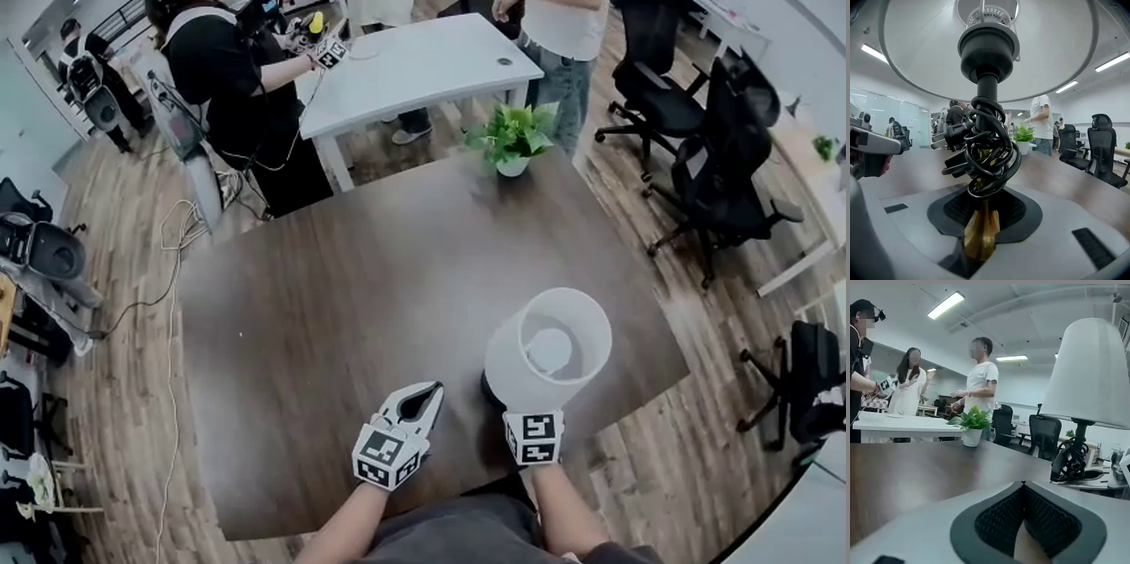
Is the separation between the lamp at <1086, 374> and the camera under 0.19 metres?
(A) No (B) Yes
(B)
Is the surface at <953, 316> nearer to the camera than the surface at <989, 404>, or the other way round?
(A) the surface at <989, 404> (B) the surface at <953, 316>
(A)
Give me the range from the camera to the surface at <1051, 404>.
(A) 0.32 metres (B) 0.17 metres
(B)
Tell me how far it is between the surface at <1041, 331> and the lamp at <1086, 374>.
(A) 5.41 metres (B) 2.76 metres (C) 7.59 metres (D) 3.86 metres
(D)
